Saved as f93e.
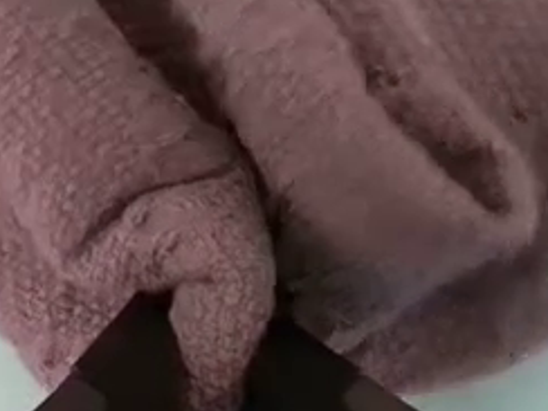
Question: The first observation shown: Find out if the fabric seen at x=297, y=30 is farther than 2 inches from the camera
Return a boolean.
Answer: true

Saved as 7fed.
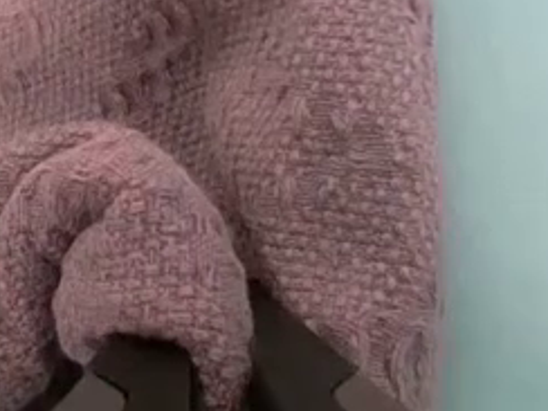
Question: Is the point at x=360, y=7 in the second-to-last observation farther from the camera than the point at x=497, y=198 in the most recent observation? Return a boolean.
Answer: false

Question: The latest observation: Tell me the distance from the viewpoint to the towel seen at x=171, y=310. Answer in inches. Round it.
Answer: around 3 inches

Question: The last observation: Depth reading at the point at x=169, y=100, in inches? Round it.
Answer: around 5 inches

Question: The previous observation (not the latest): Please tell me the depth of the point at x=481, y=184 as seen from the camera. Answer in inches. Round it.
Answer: around 4 inches

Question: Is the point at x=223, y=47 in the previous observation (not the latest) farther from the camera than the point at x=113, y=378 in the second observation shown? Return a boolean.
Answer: true

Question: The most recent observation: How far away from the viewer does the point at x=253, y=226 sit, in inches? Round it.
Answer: around 4 inches

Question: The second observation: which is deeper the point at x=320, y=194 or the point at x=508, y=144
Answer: the point at x=508, y=144

